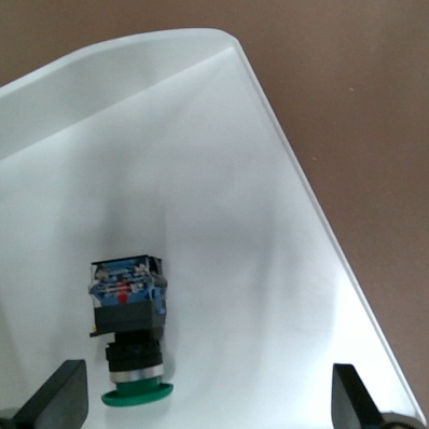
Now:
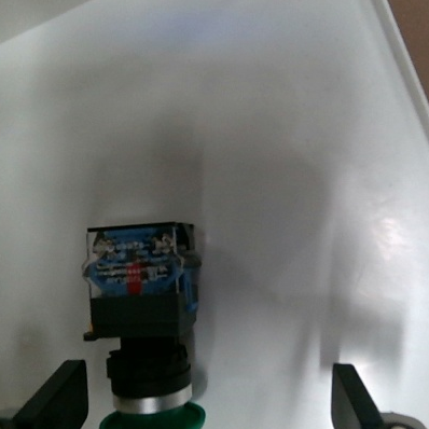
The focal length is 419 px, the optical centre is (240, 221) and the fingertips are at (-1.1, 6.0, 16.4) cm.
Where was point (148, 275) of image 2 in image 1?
[131, 289]
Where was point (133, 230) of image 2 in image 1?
[120, 261]
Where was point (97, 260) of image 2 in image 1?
[98, 283]
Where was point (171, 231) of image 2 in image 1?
[145, 260]
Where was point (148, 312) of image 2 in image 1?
[132, 313]
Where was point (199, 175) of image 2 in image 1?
[164, 225]
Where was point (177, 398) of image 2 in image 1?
[153, 371]
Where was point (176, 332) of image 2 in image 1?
[151, 325]
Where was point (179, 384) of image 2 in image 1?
[154, 361]
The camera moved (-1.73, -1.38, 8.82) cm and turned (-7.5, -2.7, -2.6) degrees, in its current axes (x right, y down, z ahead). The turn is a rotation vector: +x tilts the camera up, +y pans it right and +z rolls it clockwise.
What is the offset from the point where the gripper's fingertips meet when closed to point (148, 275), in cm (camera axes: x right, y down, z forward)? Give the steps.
In image 1: (131, 289)
Lens distortion: small
Without the rotation = (131, 289) rotated by (7.5, 2.7, 2.6) degrees = (151, 229)
Shift in y = 229 - 275 = -46 px
Pixels from centre = 229 - 221 = 8 px
Depth = (focal length · move down - pixels from centre · move ahead) / shift = (419 · (-1.38) - 8 · 8.82) / (-46) = (-578.22 - 70.56) / (-46) = -648.78 / (-46) = 14.1 cm
Right of the camera = (x - centre x) · depth / focal length = (148 - 240) · 14.1 / 419 = -3.1 cm
Down from the camera = (y - centre y) · depth / focal length = (275 - 221) · 14.1 / 419 = 1.8 cm
Offset = (right, down, depth) - fingertips = (-3.1, 1.8, 14.1) - (-1.1, 6.0, 16.4) = (-2.0, -4.2, -2.3) cm
If I closed now, would that point be between the fingertips? no
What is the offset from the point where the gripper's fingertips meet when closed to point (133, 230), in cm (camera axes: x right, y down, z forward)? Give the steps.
In image 1: (120, 261)
Lens distortion: small
Without the rotation = (120, 261) rotated by (7.5, 2.7, 2.6) degrees = (141, 201)
Shift in y = 201 - 230 = -29 px
Pixels from centre = 201 - 221 = -20 px
Depth = (focal length · move down - pixels from centre · move ahead) / shift = (419 · (-1.38) - (-20) · 8.82) / (-29) = (-578.22 - (-176.4)) / (-29) = -401.82 / (-29) = 13.9 cm
Right of the camera = (x - centre x) · depth / focal length = (133 - 240) · 13.9 / 419 = -3.5 cm
Down from the camera = (y - centre y) · depth / focal length = (230 - 221) · 13.9 / 419 = 0.3 cm
Offset = (right, down, depth) - fingertips = (-3.5, 0.3, 13.9) - (-1.1, 6.0, 16.4) = (-2.4, -5.7, -2.5) cm
If I closed now, would that point be between the fingertips? no
